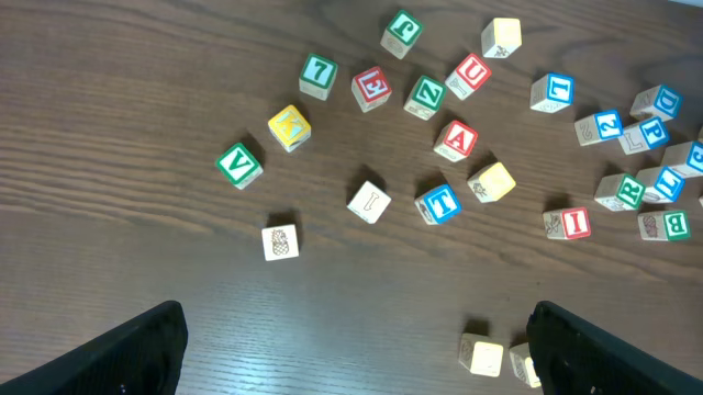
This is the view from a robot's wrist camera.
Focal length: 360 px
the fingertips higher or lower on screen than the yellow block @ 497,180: lower
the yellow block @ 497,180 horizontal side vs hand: right
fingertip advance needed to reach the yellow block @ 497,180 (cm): 26
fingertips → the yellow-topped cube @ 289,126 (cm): 27
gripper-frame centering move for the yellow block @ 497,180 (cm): 14 to the right / 7 down
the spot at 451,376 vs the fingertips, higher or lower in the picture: lower
